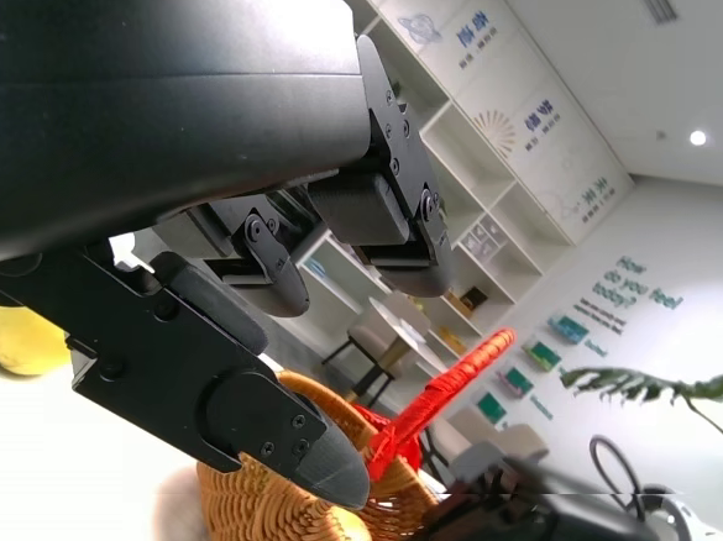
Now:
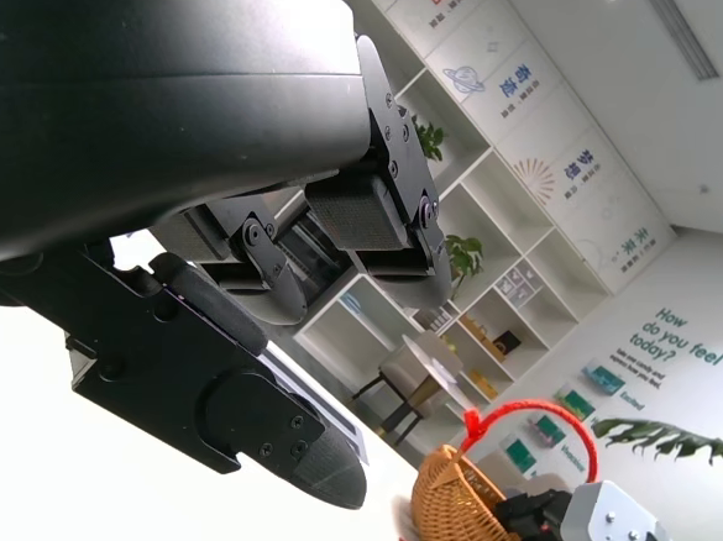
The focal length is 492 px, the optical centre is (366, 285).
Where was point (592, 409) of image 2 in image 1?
[558, 359]
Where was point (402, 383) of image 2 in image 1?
[372, 346]
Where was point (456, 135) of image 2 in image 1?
[414, 88]
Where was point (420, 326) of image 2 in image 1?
[387, 287]
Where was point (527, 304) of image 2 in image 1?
[492, 259]
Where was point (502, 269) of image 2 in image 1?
[466, 225]
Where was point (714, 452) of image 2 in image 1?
[676, 394]
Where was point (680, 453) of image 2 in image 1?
[645, 398]
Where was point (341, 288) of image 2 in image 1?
[304, 253]
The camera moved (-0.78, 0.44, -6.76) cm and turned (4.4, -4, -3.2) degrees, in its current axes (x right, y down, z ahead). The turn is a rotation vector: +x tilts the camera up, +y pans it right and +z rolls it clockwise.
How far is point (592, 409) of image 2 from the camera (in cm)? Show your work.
Same point in image 1: (558, 359)
Lens distortion: small
With the camera's turn undone = (558, 359) rotated by (-4.4, 4, 3.2) degrees = (596, 413)
Parallax in x = 596 - 592 = 4 px, too small to triangulate
Depth by eye ≈ 334.9 cm
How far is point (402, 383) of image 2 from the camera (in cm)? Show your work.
Same point in image 1: (372, 346)
Lens distortion: small
With the camera's turn undone = (372, 346) rotated by (-4.4, 4, 3.2) degrees = (402, 386)
Parallax in y = 386 - 383 = 3 px, too small to triangulate
Depth by eye ≈ 322.9 cm
